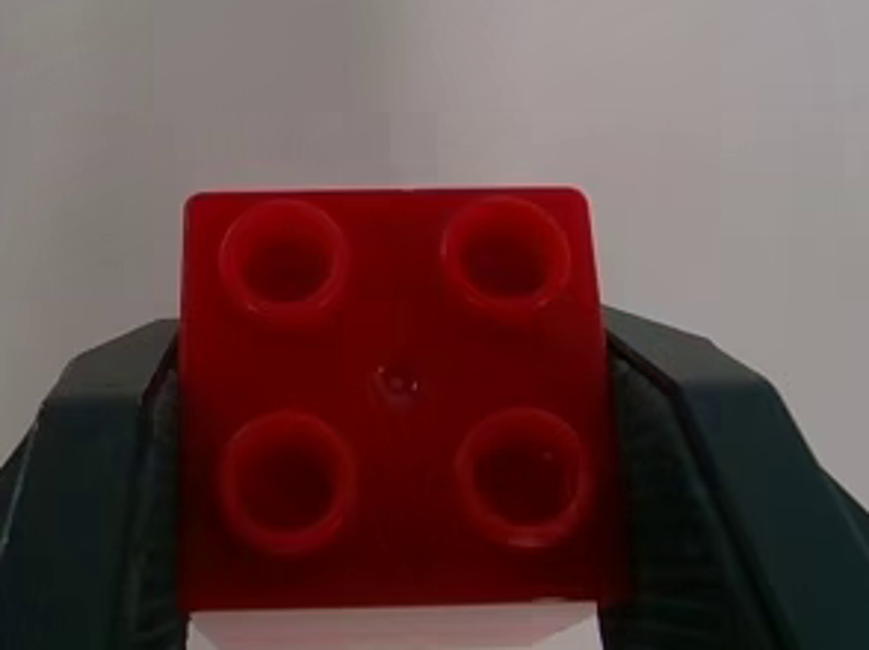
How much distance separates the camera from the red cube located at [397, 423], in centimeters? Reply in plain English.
Measured from the camera, the red cube located at [397, 423] is 8.2cm away.
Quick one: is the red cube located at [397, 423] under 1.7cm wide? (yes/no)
No
